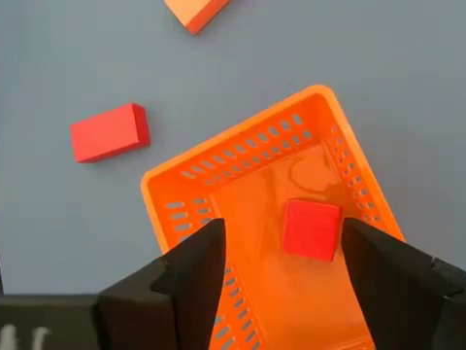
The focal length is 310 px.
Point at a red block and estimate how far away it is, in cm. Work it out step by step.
Location: (109, 134)
Opposite edges: (103, 113), (116, 155)
Size in the image = √((116 − 103)² + (155 − 113)²) = 44 px
Real size ≈ 3.2 cm
Distance from the camera = focal length × real size / size in the image = 310 × 3.2 / 44 = 22.5 cm
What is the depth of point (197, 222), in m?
0.190
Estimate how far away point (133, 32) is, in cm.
24.3
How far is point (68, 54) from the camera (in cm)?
26.1
